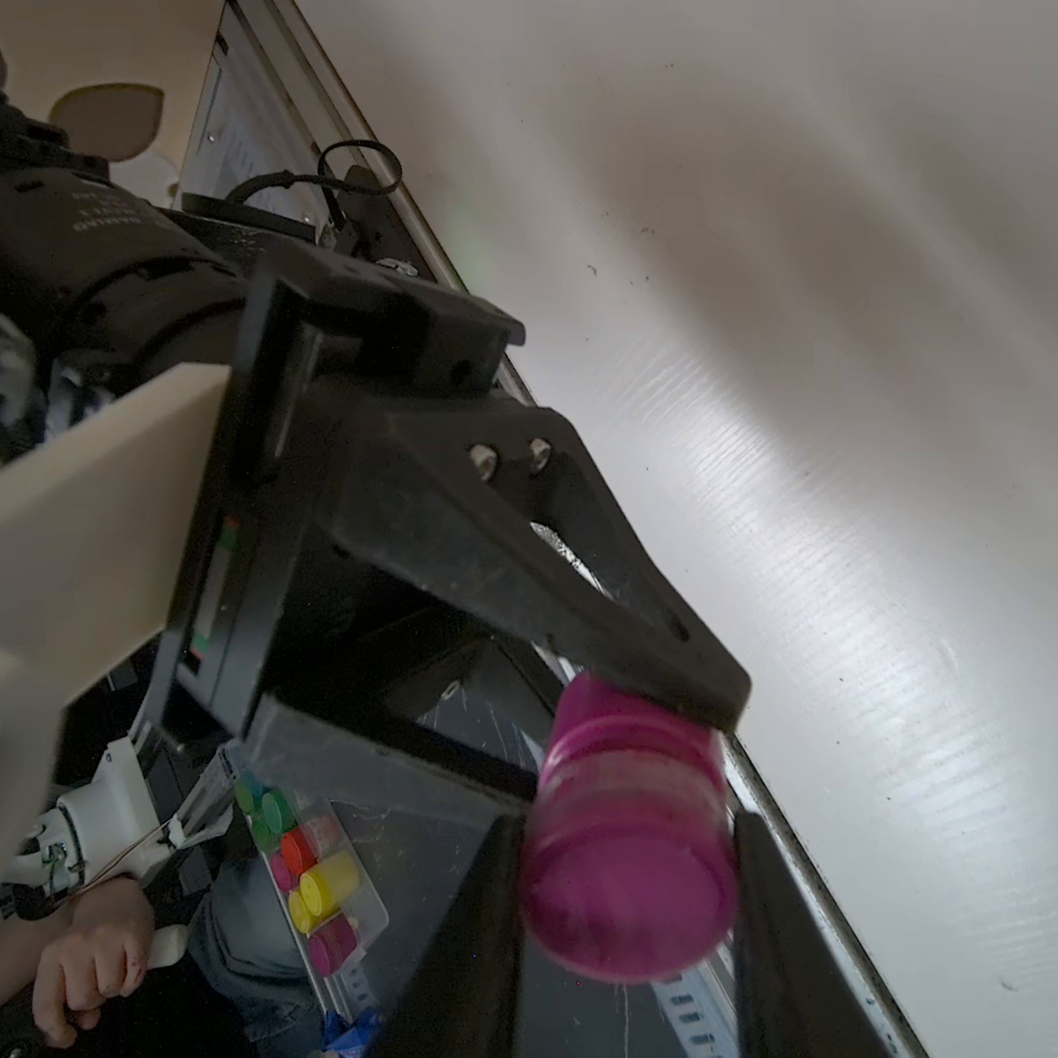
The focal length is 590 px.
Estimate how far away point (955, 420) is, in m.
0.212
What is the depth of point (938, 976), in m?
0.243
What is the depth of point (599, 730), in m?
0.096
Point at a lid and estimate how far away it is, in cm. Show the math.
Position in the image: (625, 899)
Endpoints: (529, 810), (736, 866)
Size in the image = sqrt((736 - 529)**2 + (866 - 810)**2) = 214 px
Physical size ~ 3.0 cm
Distance from the camera = focal length * physical size / size in the image = 590 * 3.0 / 214 = 8.3 cm
